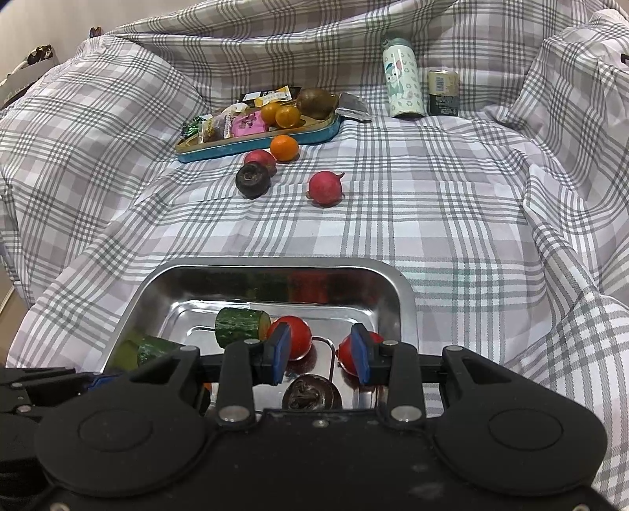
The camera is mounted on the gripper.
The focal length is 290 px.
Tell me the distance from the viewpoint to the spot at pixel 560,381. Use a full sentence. In camera coordinates, the spot at pixel 560,381 has a depth of 10.7 centimetres.
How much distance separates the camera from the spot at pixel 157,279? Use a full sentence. Looking through the camera, the spot at pixel 157,279 is about 26.0 centimetres away.
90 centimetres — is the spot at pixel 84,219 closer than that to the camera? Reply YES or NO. YES
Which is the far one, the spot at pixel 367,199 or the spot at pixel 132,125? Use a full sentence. In terms of distance to the camera, between the spot at pixel 367,199 and the spot at pixel 132,125 the larger belongs to the spot at pixel 132,125.
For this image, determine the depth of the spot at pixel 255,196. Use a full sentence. The estimated depth of the spot at pixel 255,196 from the camera is 34.5 centimetres.
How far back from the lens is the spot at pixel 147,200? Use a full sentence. The spot at pixel 147,200 is at a depth of 34.9 centimetres.
